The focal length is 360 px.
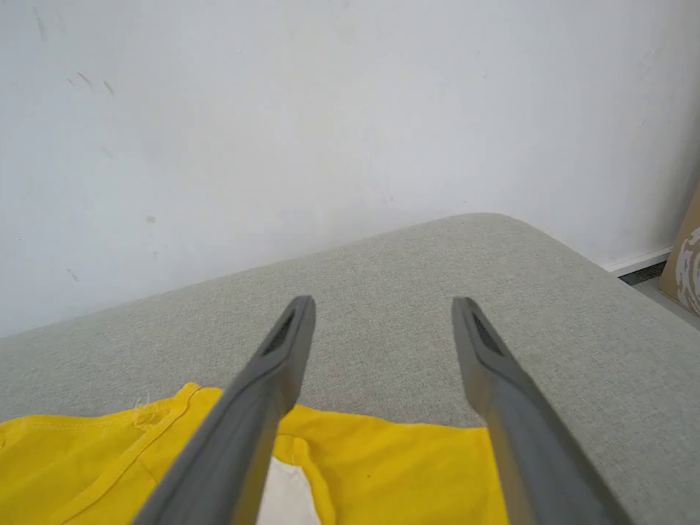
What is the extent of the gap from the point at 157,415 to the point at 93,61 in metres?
0.36

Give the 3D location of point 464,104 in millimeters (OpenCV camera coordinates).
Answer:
(152, -212, 469)

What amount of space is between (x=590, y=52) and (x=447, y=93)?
0.22 meters

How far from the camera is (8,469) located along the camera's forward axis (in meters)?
0.21

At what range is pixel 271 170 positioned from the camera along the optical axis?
0.47 m

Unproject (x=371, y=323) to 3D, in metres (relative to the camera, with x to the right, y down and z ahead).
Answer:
(0.016, 0.048, 0.281)

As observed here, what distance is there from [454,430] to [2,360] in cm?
39.7

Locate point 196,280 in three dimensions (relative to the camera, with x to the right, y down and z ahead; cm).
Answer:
(-21.5, 2.5, 52.6)

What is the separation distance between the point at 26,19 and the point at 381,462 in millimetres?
491

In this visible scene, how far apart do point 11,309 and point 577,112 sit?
83.4cm

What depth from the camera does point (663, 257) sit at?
2.317ft

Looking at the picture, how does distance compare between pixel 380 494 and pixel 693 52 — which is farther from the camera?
pixel 693 52

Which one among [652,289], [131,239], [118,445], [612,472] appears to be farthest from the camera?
[652,289]

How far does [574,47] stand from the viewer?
0.46 m

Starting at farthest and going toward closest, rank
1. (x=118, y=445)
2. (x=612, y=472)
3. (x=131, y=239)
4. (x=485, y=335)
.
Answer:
1. (x=131, y=239)
2. (x=118, y=445)
3. (x=612, y=472)
4. (x=485, y=335)

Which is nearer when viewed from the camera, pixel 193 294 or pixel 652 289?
pixel 193 294

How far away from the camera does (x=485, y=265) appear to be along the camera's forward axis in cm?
33.3

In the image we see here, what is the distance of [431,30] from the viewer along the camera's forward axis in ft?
1.36

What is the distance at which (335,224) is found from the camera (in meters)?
0.53

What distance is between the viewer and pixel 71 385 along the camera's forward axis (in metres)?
0.28

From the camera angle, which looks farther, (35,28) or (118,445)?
(35,28)

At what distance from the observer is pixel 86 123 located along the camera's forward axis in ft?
1.32

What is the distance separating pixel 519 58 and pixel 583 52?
10.3cm
